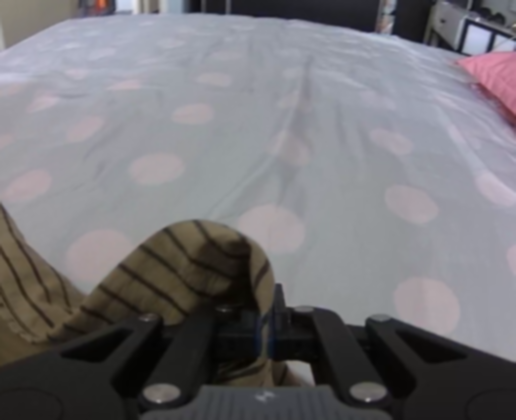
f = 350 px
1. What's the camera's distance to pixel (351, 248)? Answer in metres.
0.354 metres
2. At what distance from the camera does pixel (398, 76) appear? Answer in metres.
0.743 metres
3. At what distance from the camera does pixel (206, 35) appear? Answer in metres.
0.882 metres
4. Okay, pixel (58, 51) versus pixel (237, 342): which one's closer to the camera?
pixel (237, 342)
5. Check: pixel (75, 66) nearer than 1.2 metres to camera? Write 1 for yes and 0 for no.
1
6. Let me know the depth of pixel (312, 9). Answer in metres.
1.898 metres
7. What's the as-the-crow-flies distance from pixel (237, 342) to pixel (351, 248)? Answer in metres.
0.282 metres
